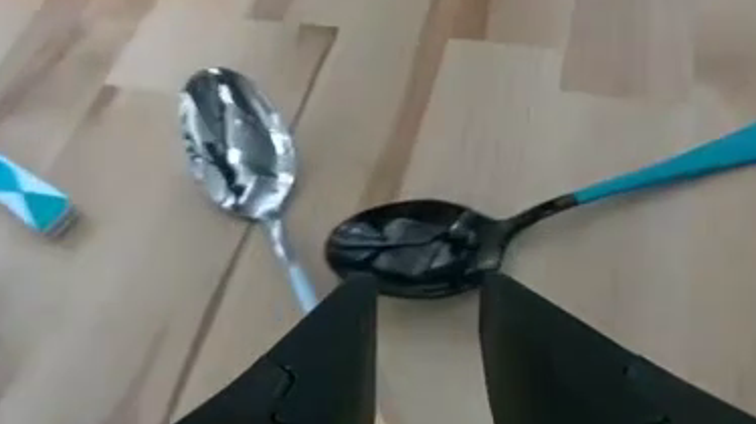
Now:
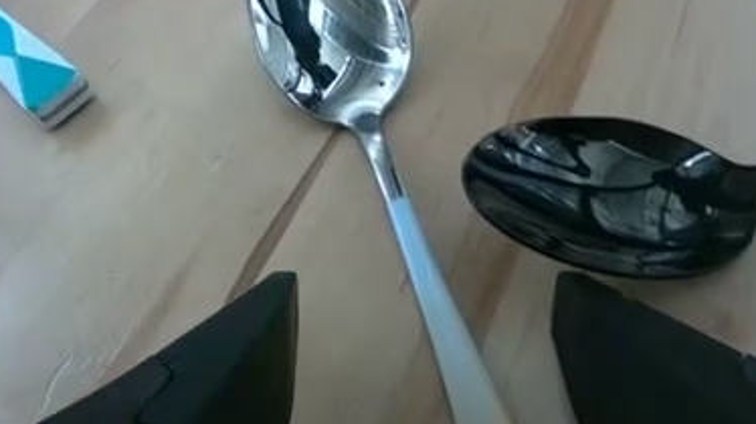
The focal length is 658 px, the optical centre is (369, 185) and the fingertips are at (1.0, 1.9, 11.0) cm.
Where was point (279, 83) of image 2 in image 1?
[212, 199]
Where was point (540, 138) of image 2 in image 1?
[356, 223]
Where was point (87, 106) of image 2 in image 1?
[76, 221]
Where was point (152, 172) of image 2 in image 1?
[129, 265]
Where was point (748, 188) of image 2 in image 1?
[490, 236]
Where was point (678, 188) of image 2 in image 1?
[450, 240]
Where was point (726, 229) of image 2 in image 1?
[473, 264]
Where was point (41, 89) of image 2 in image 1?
[45, 215]
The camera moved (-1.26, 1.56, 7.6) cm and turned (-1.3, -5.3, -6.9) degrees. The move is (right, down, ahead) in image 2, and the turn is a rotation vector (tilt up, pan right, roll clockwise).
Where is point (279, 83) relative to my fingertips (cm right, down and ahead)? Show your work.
Same point in image 1: (212, 199)
Lens distortion: small
Without the rotation = (212, 199) rotated by (1.3, 5.3, 6.9) degrees = (275, 169)
Shift in y = 169 − 83 = 86 px
Pixels from centre = 169 − 185 = -16 px
Depth = (focal length × move down − pixels from centre × move ahead) ÷ shift = (658 × 1.56 − (-16) × 7.6) ÷ 86 = (1026.48 − (-121.6)) ÷ 86 = 1148.08 ÷ 86 = 13.3 cm
Right of the camera = (x − centre x) × depth ÷ focal length = (279 − 369) × 13.3 ÷ 658 = -1.8 cm
Down from the camera = (y − centre y) × depth ÷ focal length = (83 − 185) × 13.3 ÷ 658 = -2.1 cm
From the fingertips = (right, down, depth) − fingertips = (-1.8, -2.1, 13.3) − (1.0, 1.9, 11.0) = (-2.8, -4.0, 2.3) cm
Between the fingers? no
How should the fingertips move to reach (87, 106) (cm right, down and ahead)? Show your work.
Same point in image 1: (76, 221)
Lens distortion: small
Without the rotation = (76, 221) rotated by (1.3, 5.3, 6.9) degrees = (145, 174)
Shift in y = 174 − 106 = 68 px
Pixels from centre = 174 − 185 = -11 px
Depth = (focal length × move down − pixels from centre × move ahead) ÷ shift = (658 × 1.56 − (-11) × 7.6) ÷ 68 = (1026.48 − (-83.6)) ÷ 68 = 1110.08 ÷ 68 = 16.3 cm
Right of the camera = (x − centre x) × depth ÷ focal length = (87 − 369) × 16.3 ÷ 658 = -7.0 cm
Down from the camera = (y − centre y) × depth ÷ focal length = (106 − 185) × 16.3 ÷ 658 = -2.0 cm
From the fingertips = (right, down, depth) − fingertips = (-7.0, -2.0, 16.3) − (1.0, 1.9, 11.0) = (-8.0, -3.9, 5.3) cm
Between the fingers? no
